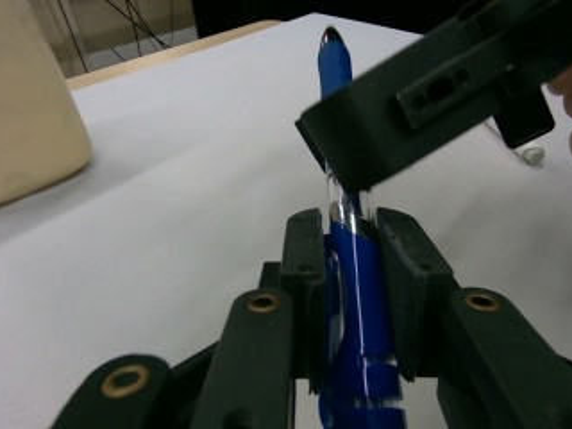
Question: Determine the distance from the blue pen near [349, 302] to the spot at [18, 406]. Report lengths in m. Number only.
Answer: 0.145

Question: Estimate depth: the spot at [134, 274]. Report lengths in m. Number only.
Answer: 0.201

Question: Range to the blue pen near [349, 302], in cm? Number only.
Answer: 8.2

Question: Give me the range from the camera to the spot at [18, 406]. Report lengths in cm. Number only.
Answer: 15.4

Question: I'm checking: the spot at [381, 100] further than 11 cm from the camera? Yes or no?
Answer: No

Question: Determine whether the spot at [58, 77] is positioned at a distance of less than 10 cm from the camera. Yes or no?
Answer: No

